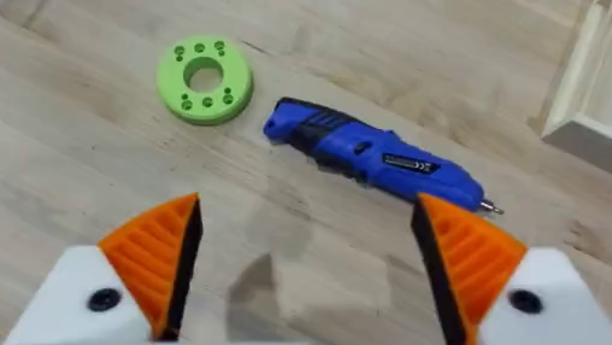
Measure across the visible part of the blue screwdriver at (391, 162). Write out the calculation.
Real size: about 20.4 cm
Edges: (270, 117), (487, 199)
Apparent size = sqrt((487 - 270)^2 + (199 - 117)^2) = 232 px
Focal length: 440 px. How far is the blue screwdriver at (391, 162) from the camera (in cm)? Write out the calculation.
Distance = focal length * real size / apparent size = 440 * 20.4 / 232 = 38.7 cm
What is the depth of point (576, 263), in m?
0.41
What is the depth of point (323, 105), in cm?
43.9
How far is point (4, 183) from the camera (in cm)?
40.2
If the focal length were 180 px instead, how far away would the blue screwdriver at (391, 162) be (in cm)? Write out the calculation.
Distance = focal length * real size / apparent size = 180 * 20.4 / 232 = 15.8 cm
